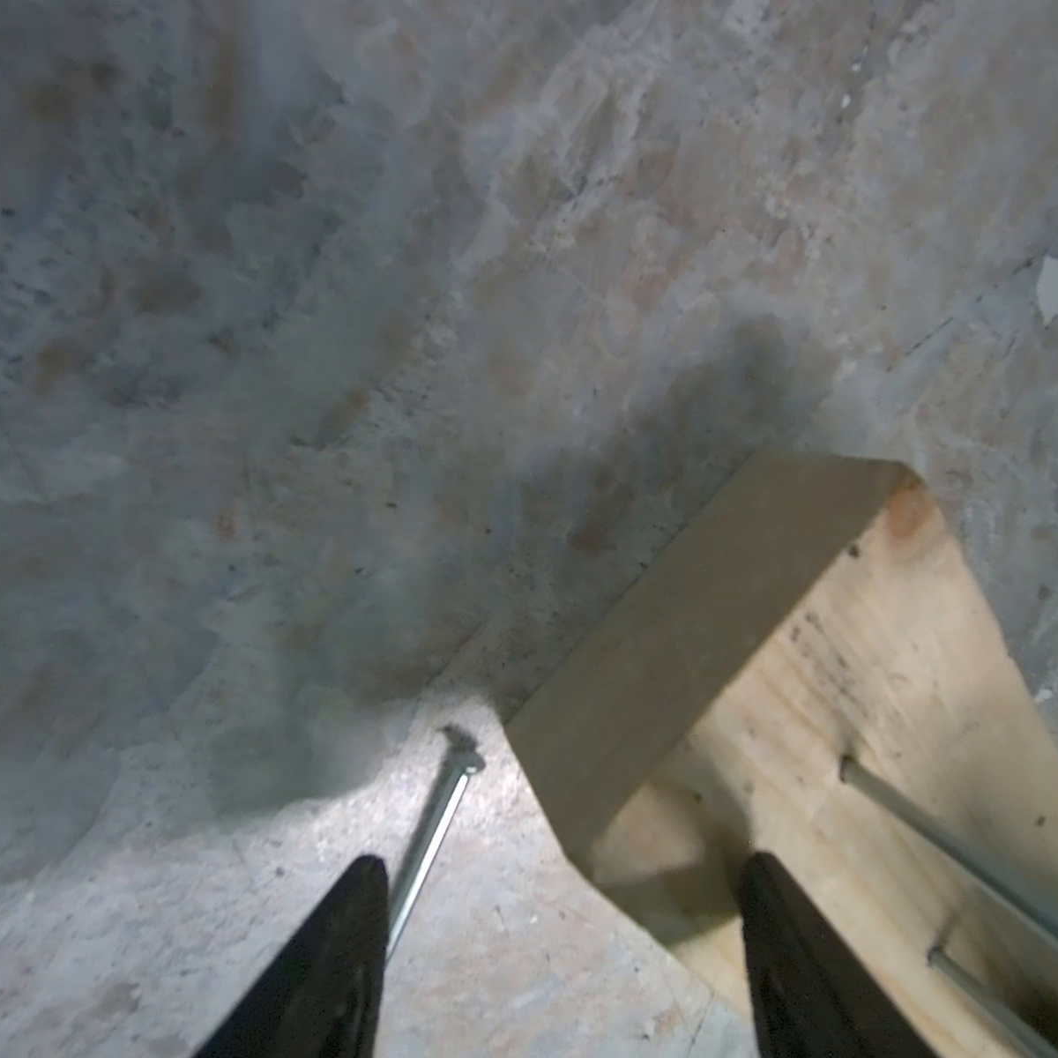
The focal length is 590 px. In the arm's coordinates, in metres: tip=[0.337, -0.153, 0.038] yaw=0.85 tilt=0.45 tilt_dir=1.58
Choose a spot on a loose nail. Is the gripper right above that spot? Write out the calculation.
Loose nail: pixel (426, 838)
Going straight down, the gripper lands at: (513, 776)
Offset right in the picture ≈ -0.018 m
Offset up in the picture ≈ -0.009 m
Picture right, in the arm's axes = (cos(yaw), sin(yaw)) = (cos(0.85), sin(0.85)) = (0.660, 0.751)
Picture up, in the arm's axes = (-sin(yaw), cos(yaw)) = (-0.751, 0.660)
Move = offset right × picture right + offset up × picture up = -0.018 × (0.660, 0.751) + (-0.009) × (-0.751, 0.660) = (-0.005, -0.019) m
New position = tip + move = (0.337, -0.153) + (-0.005, -0.019) = (0.332, -0.172) m
Distance to move = √((-0.005)² + (-0.019)²) = 0.01965 m
Lined up (within 0.02 m)? 0.01965 < 0.02, so yes
